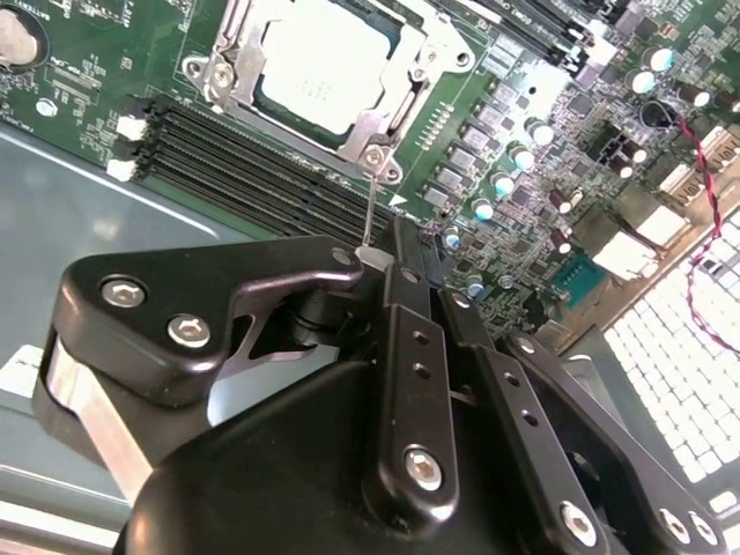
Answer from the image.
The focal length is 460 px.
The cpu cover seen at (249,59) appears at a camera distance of 178 millimetres.
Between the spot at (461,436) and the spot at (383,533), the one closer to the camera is the spot at (383,533).
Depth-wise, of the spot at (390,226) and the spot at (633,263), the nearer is the spot at (390,226).
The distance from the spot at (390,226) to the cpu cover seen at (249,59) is 90 millimetres.
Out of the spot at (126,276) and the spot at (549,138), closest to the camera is the spot at (126,276).
